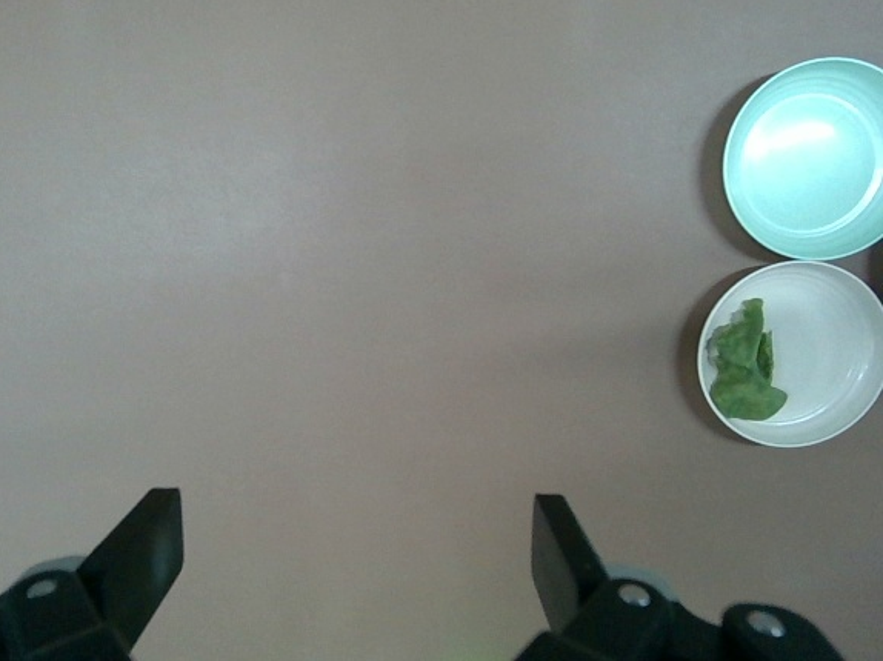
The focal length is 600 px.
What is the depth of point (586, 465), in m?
0.66
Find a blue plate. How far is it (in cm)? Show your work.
Position in the image: (802, 162)
Edges: (803, 63), (803, 259)
Apparent size = 259 − 63 = 196 px
Actual size ≈ 19.2 cm
Distance = focal length × actual size ÷ apparent size = 600 × 19.2 ÷ 196 = 58.8 cm
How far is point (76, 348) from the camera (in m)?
0.65
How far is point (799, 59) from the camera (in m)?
0.60
